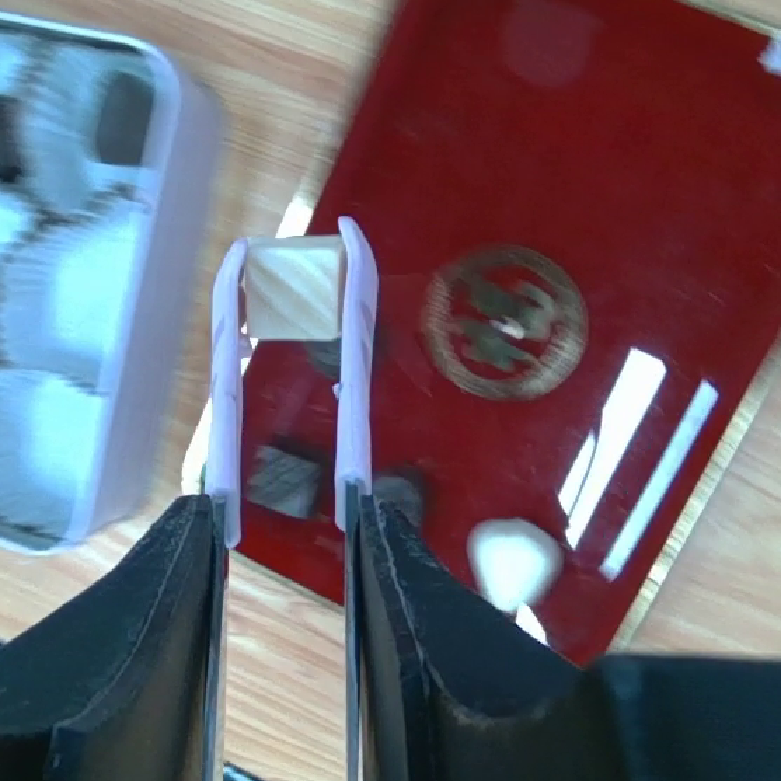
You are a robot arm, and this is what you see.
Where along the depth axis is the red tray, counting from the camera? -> Around 31.6 cm
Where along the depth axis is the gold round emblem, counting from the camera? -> Around 32.8 cm
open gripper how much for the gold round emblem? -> Around 5.8 cm
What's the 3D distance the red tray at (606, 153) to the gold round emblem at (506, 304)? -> Around 6.2 cm
